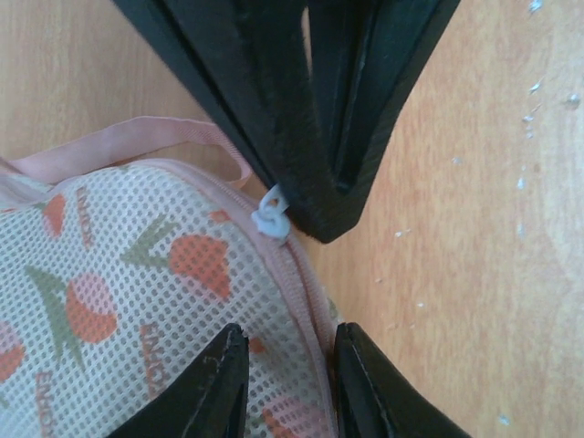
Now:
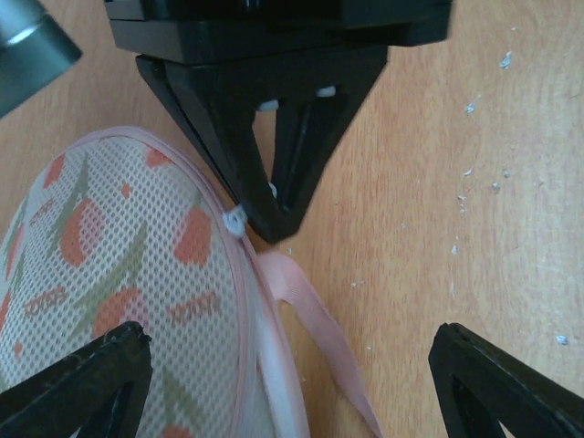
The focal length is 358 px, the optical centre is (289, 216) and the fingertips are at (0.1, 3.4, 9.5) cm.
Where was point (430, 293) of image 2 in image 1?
[492, 237]
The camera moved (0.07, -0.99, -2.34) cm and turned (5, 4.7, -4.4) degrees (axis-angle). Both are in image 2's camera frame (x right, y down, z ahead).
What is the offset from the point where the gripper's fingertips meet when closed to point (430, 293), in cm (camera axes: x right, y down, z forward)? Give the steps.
Same point in image 1: (492, 237)
Lens distortion: small
Without the rotation = (492, 237) rotated by (-5, -4.7, 4.4) degrees = (453, 281)
Disparity in x = 453 - 430 = 23 px
Pixels from centre = 453 - 289 = 164 px
Depth = (focal length * move right - pixels from centre * move ahead) / disparity = (358 * 0.07 - 164 * (-2.34)) / 23 = (25.06 - (-383.76)) / 23 = 408.82 / 23 = 17.8 cm
Right of the camera = (x - centre x) * depth / focal length = (430 - 289) * 17.8 / 358 = 7.0 cm
Down from the camera = (y - centre y) * depth / focal length = (293 - 216) * 17.8 / 358 = 3.8 cm
Offset = (right, down, depth) - fingertips = (7.0, 3.8, 17.8) - (0.1, 3.4, 9.5) = (6.9, 0.4, 8.3) cm
Between the fingers? no
